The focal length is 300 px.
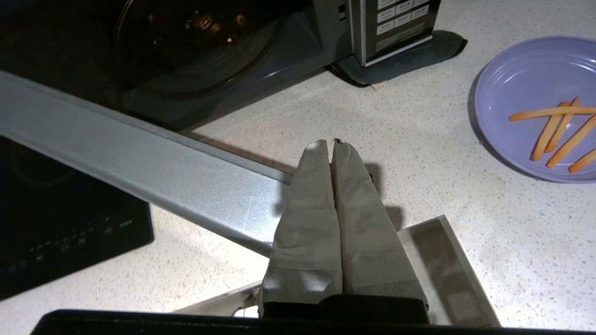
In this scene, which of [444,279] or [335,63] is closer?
[444,279]

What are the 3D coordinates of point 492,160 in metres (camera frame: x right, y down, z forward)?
(0.243, -0.010, 0.376)

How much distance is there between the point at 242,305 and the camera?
40.9cm

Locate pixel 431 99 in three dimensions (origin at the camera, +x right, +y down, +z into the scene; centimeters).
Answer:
(18.3, -9.7, 41.5)

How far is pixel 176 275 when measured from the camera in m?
0.416

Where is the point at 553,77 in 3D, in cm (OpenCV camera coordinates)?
(32.7, -11.9, 38.2)

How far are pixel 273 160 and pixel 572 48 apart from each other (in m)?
0.417

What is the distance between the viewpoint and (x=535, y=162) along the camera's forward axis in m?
0.361

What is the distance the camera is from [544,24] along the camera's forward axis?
41.3cm

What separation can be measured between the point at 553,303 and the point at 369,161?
25.3cm

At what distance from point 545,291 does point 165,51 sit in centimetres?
59.1

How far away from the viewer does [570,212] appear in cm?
34.2

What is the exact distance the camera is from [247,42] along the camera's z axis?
1.435 feet

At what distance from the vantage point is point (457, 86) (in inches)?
16.24

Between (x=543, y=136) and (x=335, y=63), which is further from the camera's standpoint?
(x=335, y=63)

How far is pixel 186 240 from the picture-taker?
1.407ft

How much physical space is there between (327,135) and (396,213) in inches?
5.65

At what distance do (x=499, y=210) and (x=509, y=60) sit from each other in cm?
19.7

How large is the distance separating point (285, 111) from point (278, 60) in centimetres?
7.5

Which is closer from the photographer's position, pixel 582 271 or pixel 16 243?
pixel 582 271

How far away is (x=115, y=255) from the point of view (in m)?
0.439
